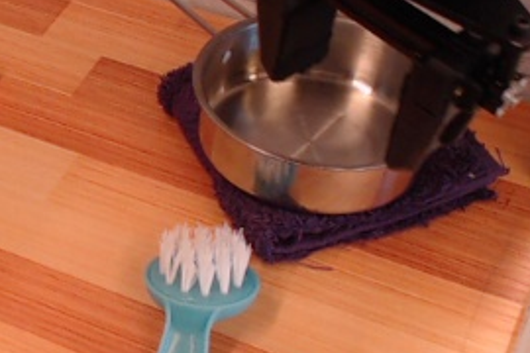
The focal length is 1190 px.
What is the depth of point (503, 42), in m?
0.333
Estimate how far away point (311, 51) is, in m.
0.419
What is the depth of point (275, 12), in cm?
39.4
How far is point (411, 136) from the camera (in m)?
0.370
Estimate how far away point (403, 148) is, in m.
0.377
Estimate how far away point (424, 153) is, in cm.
37.2
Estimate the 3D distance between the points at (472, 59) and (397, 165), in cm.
5.0
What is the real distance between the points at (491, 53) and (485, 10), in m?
0.015
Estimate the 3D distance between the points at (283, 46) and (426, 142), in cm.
6.3
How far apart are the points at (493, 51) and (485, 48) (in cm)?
0.5
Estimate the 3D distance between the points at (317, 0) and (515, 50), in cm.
8.2
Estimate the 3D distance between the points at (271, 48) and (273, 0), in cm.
2.0
